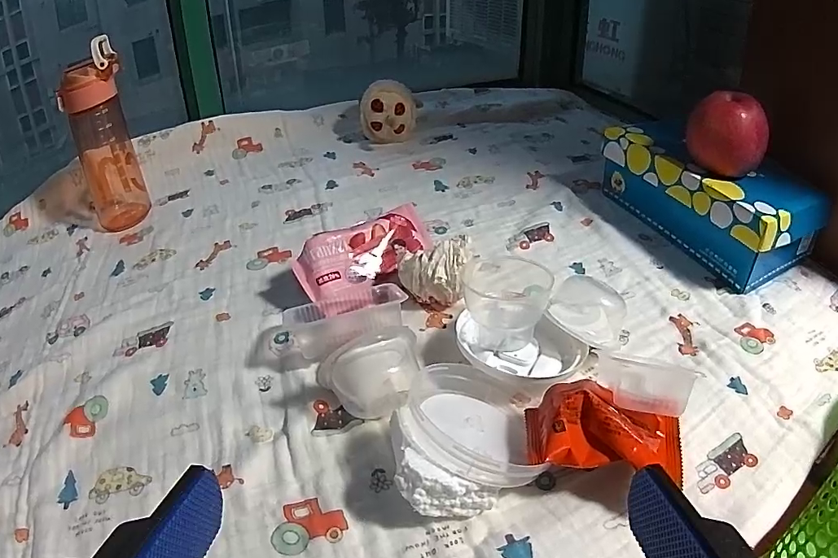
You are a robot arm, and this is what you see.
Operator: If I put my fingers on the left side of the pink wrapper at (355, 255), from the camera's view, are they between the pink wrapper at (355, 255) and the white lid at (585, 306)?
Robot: No
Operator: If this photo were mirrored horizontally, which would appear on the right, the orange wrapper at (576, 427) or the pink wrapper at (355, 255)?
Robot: The pink wrapper
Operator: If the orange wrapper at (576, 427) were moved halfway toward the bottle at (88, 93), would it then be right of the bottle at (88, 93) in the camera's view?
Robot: Yes
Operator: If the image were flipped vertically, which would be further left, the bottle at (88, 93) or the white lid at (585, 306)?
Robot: The bottle
